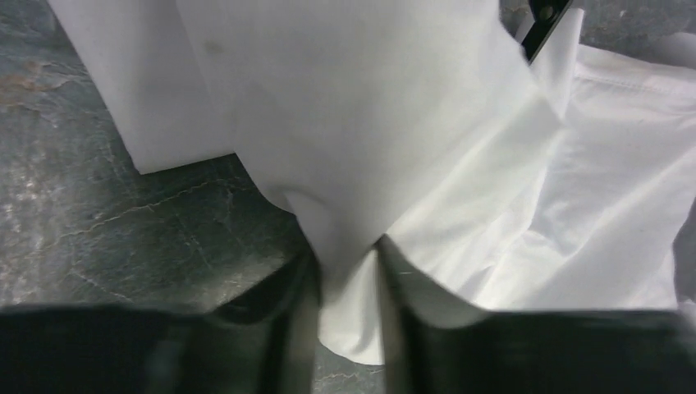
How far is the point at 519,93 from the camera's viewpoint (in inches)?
6.08

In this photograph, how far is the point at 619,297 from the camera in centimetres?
25.2

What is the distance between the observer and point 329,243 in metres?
0.138

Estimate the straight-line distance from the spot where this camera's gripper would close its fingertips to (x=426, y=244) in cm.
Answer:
3.8

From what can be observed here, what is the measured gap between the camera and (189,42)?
0.369 ft

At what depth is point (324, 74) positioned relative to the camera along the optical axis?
12.0 cm

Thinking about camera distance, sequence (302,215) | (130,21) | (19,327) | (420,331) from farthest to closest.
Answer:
(302,215) → (130,21) → (420,331) → (19,327)

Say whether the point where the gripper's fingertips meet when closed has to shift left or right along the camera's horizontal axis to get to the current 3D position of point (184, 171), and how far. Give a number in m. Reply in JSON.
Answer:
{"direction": "left", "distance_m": 0.058}

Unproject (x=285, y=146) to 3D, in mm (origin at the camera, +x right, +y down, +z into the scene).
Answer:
(-24, -18, 127)

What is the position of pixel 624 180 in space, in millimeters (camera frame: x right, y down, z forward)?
(184, -12, 239)

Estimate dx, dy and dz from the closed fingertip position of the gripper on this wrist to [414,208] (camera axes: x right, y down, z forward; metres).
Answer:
(0.028, -0.014, 0.001)

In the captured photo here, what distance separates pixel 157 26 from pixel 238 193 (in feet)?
0.200

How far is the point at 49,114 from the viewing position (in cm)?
10.3

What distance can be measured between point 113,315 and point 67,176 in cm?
10.1

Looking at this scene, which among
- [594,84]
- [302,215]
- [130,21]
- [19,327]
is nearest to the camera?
[19,327]

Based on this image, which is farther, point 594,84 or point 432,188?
point 594,84

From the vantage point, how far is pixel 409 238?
159 mm

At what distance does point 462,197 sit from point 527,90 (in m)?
0.055

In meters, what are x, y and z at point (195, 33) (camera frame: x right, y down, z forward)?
(-0.050, -0.052, 0.111)

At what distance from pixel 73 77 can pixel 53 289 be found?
0.220 feet

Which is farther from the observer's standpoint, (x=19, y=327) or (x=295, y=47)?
(x=295, y=47)

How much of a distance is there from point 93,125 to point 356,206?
0.292ft

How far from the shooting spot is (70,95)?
104 millimetres

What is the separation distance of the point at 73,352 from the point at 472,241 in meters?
0.176

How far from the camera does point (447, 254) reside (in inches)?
6.86

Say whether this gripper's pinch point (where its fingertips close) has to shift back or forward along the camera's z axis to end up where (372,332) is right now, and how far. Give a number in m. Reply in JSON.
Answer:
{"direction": "forward", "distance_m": 0.025}

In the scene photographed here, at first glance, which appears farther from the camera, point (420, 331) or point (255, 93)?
point (255, 93)
